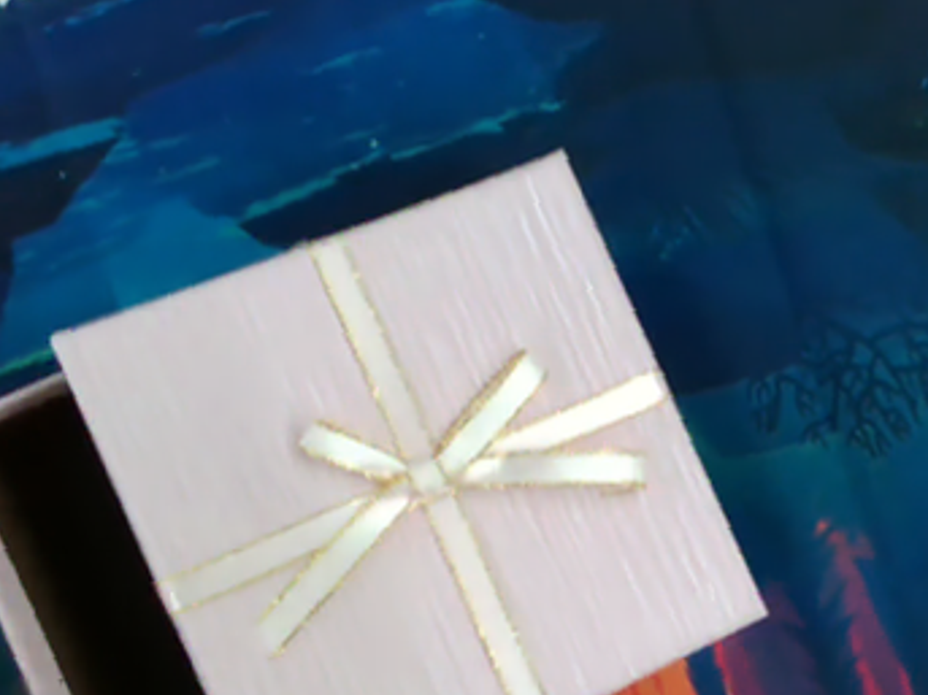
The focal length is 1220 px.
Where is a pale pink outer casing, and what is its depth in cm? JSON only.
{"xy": [407, 471], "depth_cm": 33.6}
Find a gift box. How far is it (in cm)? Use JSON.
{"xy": [44, 582], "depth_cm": 36.6}
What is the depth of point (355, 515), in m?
0.334
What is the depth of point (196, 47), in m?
0.415
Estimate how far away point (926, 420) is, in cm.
41.5
